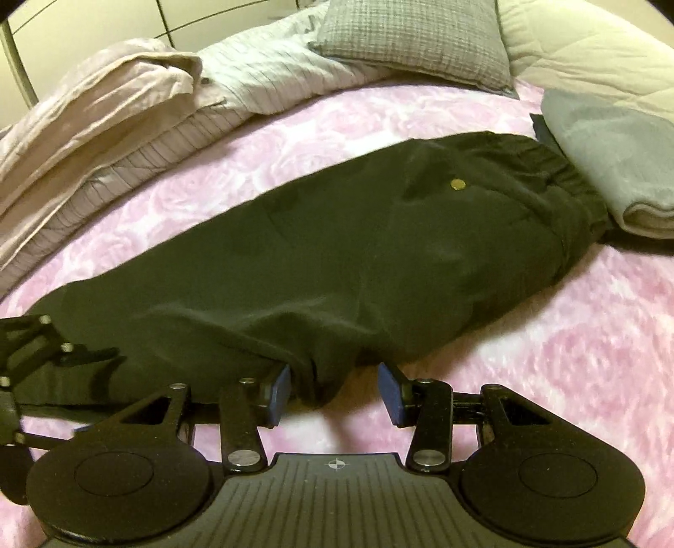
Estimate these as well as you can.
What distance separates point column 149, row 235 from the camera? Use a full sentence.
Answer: The picture puts point column 149, row 235 at a depth of 40.2 centimeters.
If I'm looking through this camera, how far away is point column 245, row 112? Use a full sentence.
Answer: The depth at point column 245, row 112 is 51.2 centimeters.
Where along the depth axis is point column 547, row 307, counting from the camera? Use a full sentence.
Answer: Relative to the camera, point column 547, row 307 sits at a depth of 25.4 centimeters.
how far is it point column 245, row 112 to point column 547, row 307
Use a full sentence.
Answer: In the real scene, point column 245, row 112 and point column 547, row 307 are separated by 56.3 centimeters, point to point.
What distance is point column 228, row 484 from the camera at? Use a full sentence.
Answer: Relative to the camera, point column 228, row 484 sits at a depth of 4.9 centimeters.
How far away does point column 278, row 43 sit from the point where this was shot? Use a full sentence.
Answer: From the look of it, point column 278, row 43 is 53.6 centimeters from the camera.
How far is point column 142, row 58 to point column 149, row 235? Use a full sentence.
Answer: In the real scene, point column 142, row 58 and point column 149, row 235 are separated by 29.7 centimeters, point to point.
